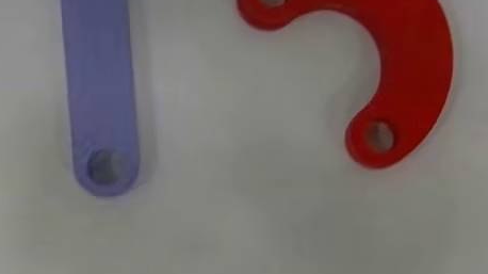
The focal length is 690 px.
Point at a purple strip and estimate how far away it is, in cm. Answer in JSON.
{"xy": [97, 36], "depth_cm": 19.0}
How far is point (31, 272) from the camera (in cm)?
19.9
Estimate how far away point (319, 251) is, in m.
0.199
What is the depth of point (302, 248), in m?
0.199
